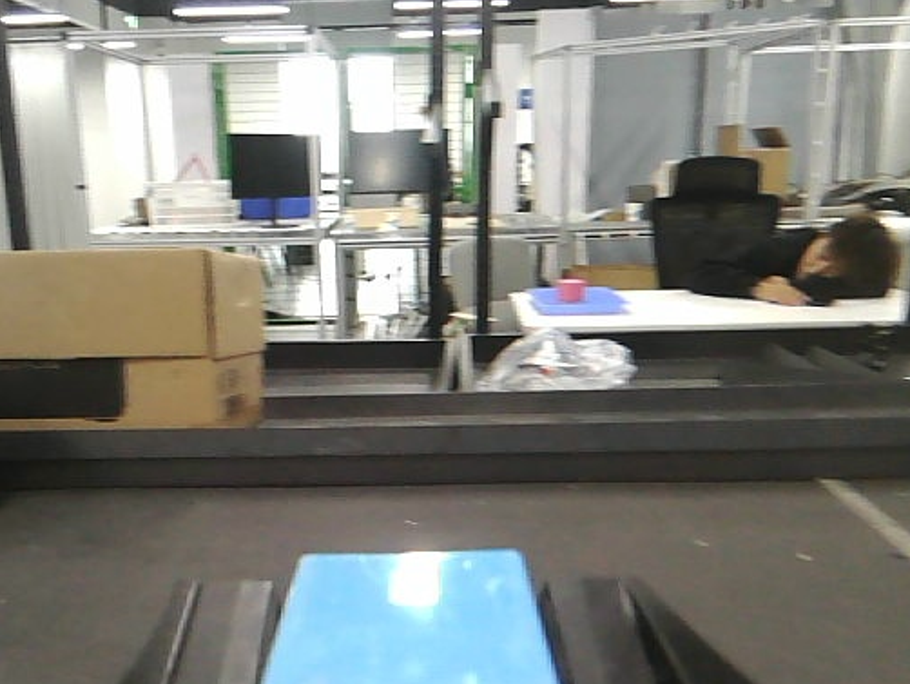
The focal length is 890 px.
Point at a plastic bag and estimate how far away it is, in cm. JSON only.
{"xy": [542, 360], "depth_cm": 173.9}
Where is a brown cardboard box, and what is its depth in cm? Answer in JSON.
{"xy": [28, 340], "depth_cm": 107.3}
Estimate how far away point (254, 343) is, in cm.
121.6
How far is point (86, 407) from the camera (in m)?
1.089
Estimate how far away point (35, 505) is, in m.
1.058
